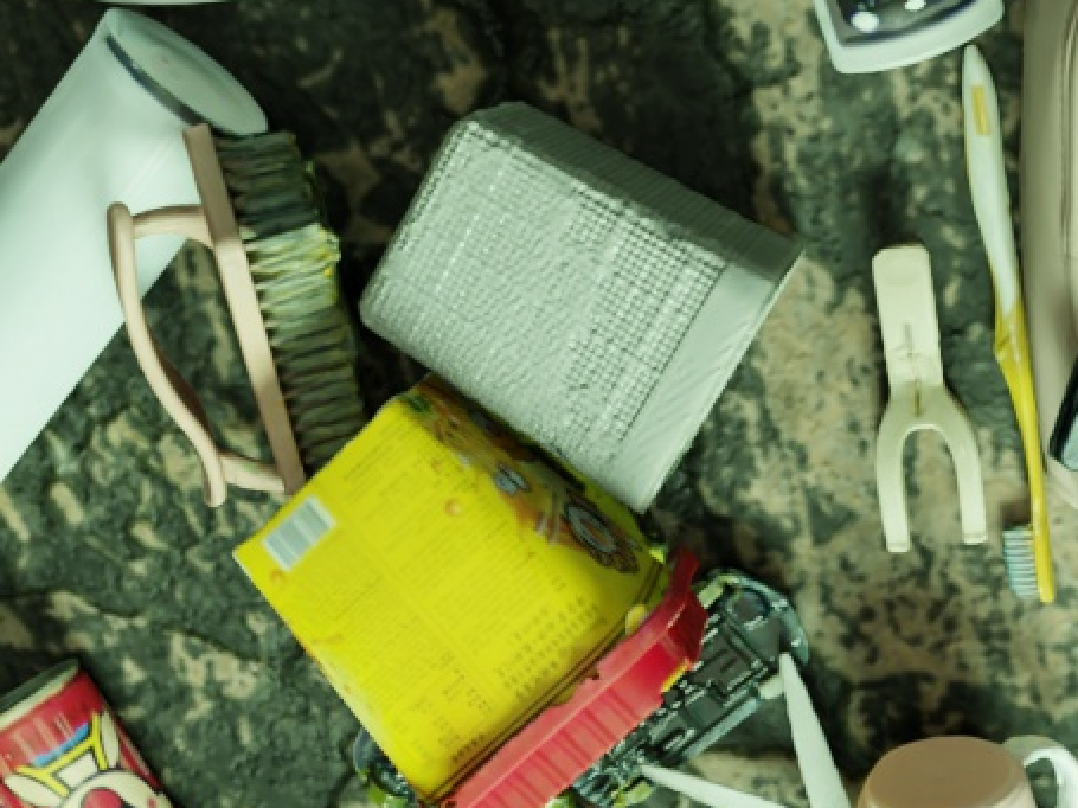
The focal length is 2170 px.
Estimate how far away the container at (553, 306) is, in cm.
71.1
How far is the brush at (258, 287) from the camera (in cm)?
72.6
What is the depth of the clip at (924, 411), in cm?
71.2
